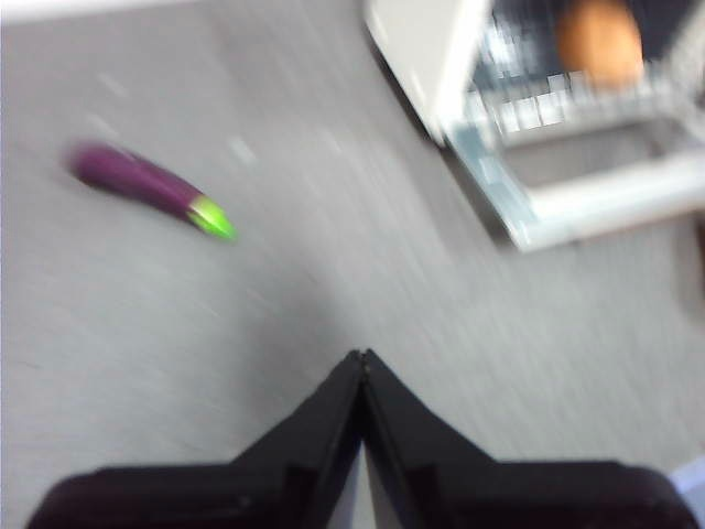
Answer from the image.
(1) Does the camera see pixel (x=262, y=223) from a shorter distance than pixel (x=585, y=511)? Write 1 for yes and 0 for no.
Solution: 0
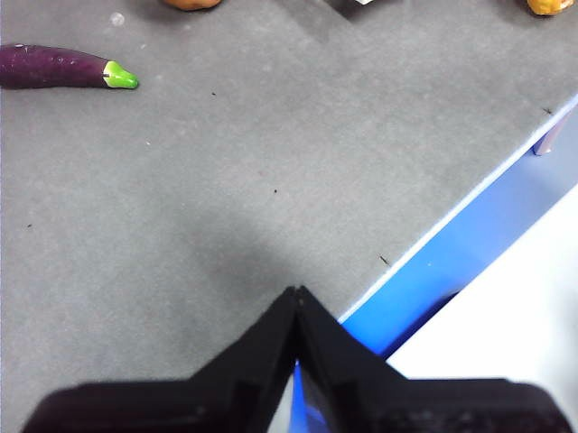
(2) Does the camera see pixel (x=534, y=135) from a shorter distance than pixel (x=388, y=34)? Write 1 for yes and 0 for no.
Solution: 1
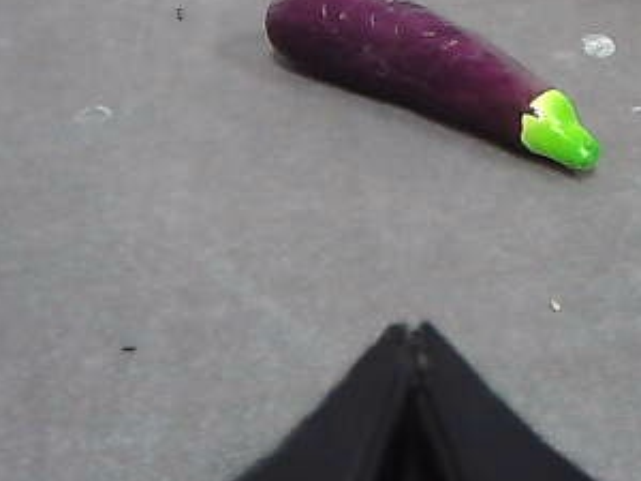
(3) Does the camera see pixel (x=588, y=193) from a shorter distance than pixel (x=588, y=377)? Write 1 for yes and 0 for no.
Solution: 0
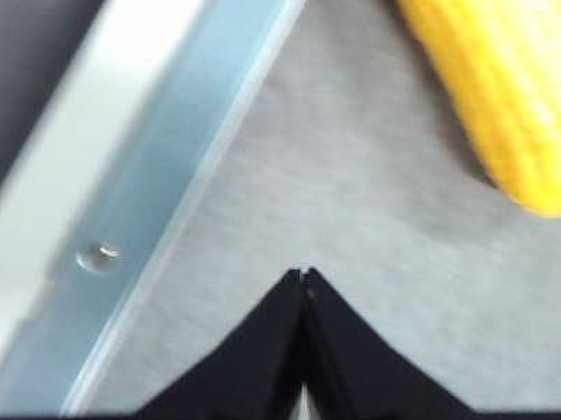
(4) Does the camera see pixel (x=138, y=3) from a shorter distance than pixel (x=252, y=391)? Write 1 for yes and 0 for no.
Solution: 0
